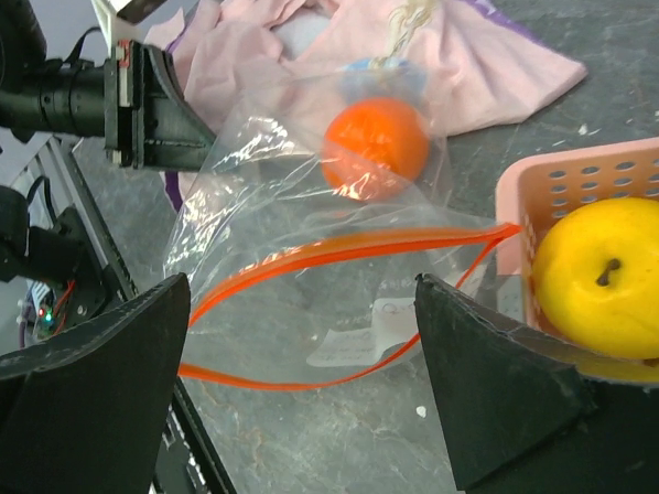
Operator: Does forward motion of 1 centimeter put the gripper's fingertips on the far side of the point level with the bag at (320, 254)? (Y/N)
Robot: N
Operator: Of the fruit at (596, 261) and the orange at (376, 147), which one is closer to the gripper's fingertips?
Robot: fruit
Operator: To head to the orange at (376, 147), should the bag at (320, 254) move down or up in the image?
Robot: up
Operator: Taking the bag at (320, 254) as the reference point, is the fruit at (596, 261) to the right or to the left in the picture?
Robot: right
